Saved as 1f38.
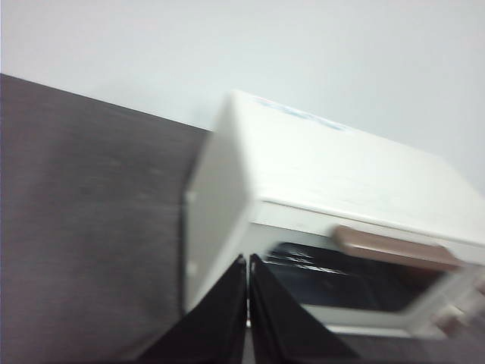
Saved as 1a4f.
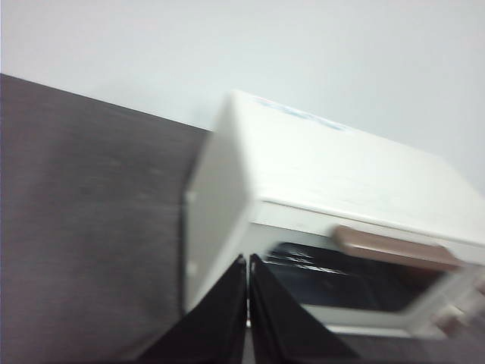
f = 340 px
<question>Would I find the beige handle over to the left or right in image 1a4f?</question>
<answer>right</answer>
